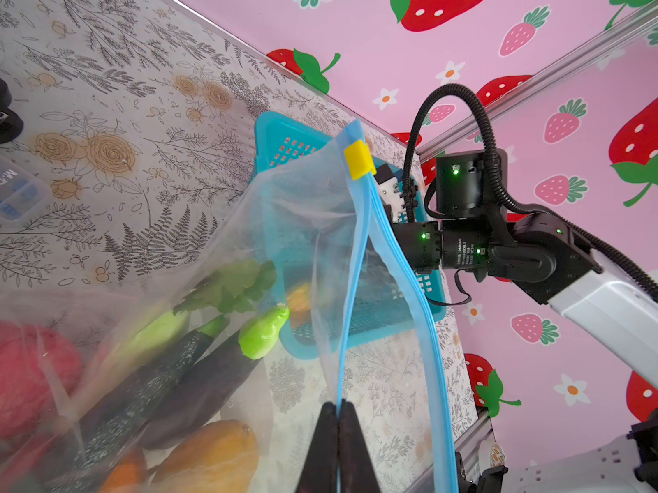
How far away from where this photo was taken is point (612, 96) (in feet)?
1.93

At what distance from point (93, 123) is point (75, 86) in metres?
0.04

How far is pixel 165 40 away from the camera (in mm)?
386

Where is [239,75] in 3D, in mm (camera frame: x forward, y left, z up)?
(456, 141, 253)

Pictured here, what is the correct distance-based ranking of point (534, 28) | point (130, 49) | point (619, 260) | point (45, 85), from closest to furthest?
point (619, 260), point (45, 85), point (130, 49), point (534, 28)

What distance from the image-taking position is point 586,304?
25.1 cm

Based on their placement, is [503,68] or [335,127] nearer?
[335,127]

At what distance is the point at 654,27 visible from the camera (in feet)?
1.82

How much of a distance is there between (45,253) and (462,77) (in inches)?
31.08

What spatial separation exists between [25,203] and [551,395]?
0.94 metres

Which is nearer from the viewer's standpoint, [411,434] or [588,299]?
[588,299]

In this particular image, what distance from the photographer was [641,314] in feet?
0.76

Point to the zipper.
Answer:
[351, 278]

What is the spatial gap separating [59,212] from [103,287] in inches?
2.91

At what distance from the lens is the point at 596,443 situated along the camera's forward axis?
55.3cm

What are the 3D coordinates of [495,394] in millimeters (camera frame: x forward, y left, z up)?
(701, -443, -368)

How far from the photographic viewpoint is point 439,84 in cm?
66.6

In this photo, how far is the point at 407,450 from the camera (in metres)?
0.48
